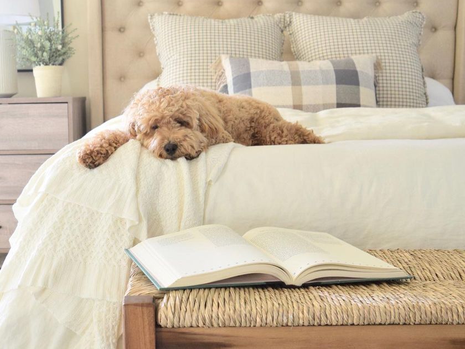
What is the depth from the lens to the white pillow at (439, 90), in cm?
295.9
